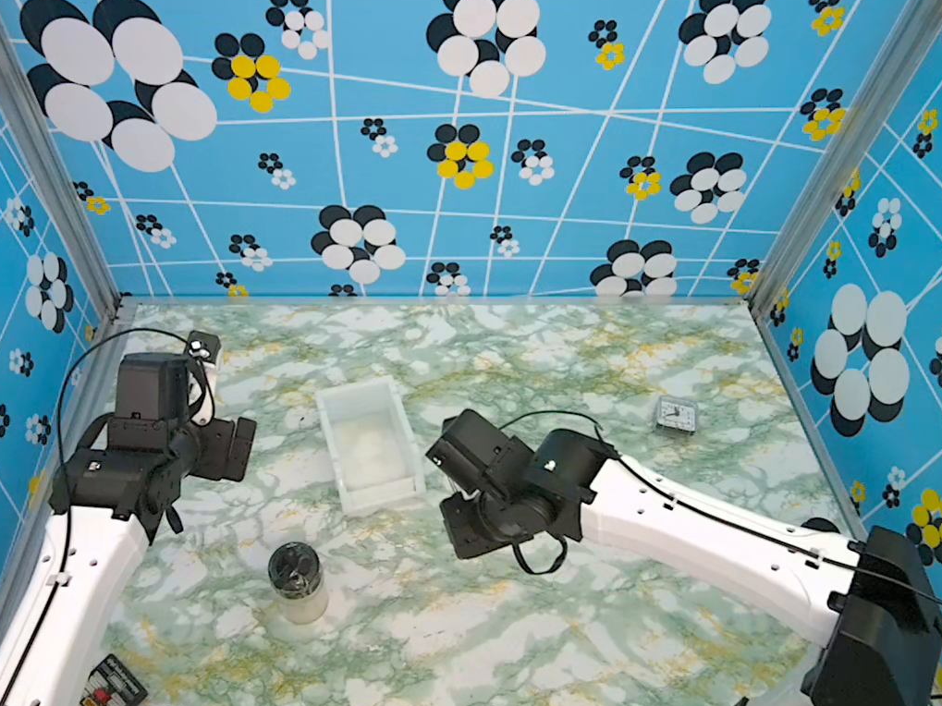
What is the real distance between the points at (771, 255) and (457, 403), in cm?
61.0
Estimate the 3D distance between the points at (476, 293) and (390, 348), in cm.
22.0
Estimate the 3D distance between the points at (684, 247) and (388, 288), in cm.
52.0
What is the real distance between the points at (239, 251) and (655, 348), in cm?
73.6
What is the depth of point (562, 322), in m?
1.197
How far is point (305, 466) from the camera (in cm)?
101.5
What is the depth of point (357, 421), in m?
1.075
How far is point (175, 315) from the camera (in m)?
1.213
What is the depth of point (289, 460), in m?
1.021
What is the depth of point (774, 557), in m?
0.465
